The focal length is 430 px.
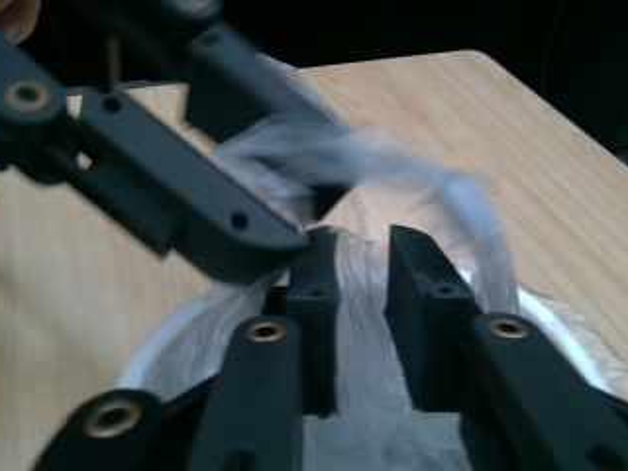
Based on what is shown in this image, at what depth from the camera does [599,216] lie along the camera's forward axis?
397 millimetres

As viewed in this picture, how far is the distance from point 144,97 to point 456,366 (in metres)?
0.432

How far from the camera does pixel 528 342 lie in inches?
2.54

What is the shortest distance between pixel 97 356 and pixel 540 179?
41.5 centimetres

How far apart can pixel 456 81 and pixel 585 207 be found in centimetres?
22.4

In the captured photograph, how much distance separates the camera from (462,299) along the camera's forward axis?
0.074 metres

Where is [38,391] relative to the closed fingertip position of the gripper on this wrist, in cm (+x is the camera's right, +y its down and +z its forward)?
(-16.7, 8.2, 13.1)

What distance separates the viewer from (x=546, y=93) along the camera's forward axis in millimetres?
1445

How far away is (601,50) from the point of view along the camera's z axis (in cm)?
128.6

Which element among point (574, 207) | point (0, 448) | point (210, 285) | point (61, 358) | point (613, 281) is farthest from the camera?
point (574, 207)

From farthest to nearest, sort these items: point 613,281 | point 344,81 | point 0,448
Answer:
point 344,81 → point 613,281 → point 0,448

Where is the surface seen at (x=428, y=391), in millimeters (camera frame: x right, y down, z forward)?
(22, 29, 80)

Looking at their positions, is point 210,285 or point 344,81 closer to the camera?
point 210,285

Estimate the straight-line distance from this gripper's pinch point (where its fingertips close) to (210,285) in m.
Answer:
0.207

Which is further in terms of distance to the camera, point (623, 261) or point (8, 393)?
point (623, 261)

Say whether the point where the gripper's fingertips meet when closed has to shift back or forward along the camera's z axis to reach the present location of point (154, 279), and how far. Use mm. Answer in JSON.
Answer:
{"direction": "forward", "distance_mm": 187}

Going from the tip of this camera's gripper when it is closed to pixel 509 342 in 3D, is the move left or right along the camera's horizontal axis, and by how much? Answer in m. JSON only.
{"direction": "right", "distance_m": 0.018}

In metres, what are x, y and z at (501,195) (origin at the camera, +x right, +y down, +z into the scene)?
(0.178, -0.038, 0.399)

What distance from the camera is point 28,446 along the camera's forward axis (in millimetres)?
226

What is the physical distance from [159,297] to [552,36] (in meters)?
1.510

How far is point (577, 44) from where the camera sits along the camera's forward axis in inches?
51.57

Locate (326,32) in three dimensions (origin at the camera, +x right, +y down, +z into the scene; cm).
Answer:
(3.5, -54.9, 114.8)

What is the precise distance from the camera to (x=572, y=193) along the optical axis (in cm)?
41.5

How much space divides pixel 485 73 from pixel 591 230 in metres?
0.268

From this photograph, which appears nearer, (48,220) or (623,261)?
(48,220)

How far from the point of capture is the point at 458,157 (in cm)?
42.7

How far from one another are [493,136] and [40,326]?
0.446 metres
